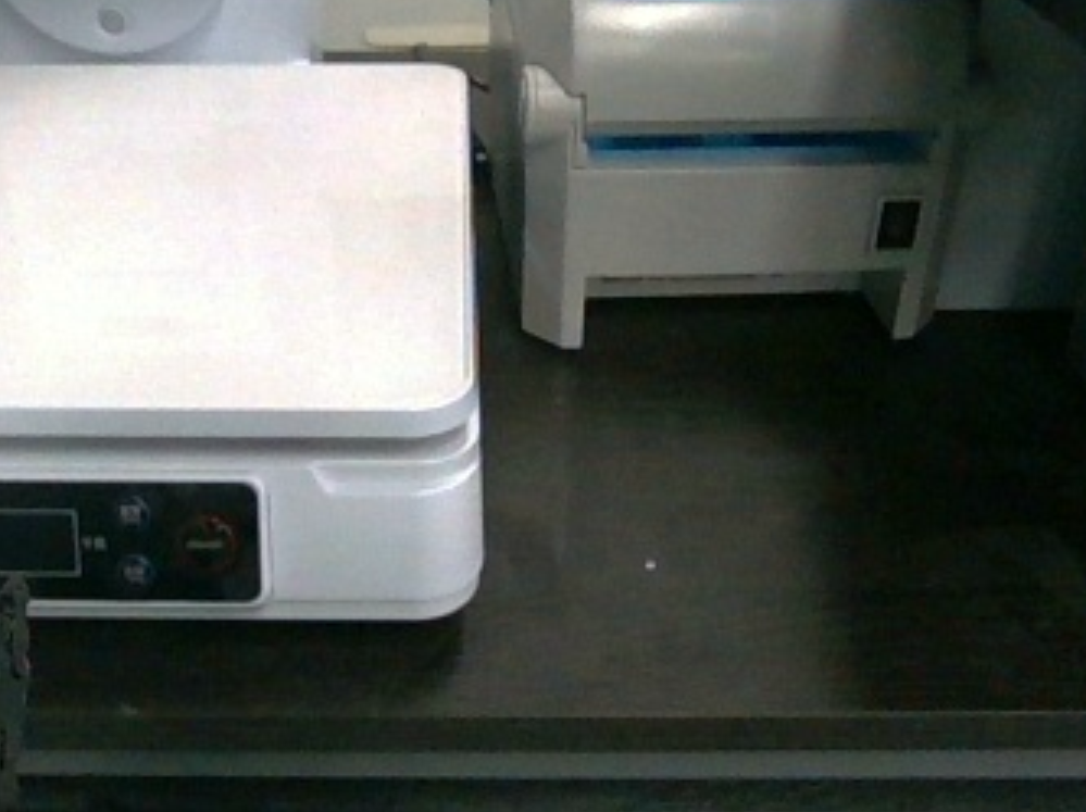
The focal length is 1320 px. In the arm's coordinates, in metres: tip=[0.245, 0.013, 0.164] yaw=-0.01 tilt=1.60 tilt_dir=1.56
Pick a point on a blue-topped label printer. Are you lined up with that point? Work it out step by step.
Blue-topped label printer: pixel (725, 40)
Going straight down, the gripper lands: below the picture
Error right in the picture: about 0.098 m
Error up in the picture: about 0.416 m
Picture right, in the arm's axes = (cos(yaw), sin(yaw)) = (cos(-0.01), sin(-0.01)) = (1.000, -0.010)
Picture up, in the arm's axes = (-sin(yaw), cos(yaw)) = (0.010, 1.000)
Move = error right * picture right + error up * picture up = 0.098 * (1.000, -0.010) + 0.416 * (0.010, 1.000) = (0.102, 0.415) m
Goal = tip + move = (0.245, 0.013) + (0.102, 0.415) = (0.347, 0.428) m
Length of the move = sqrt(0.102^2 + 0.415^2) = 0.427 m
Lined up (within 0.02 m)? 0.427 >= 0.02, so no
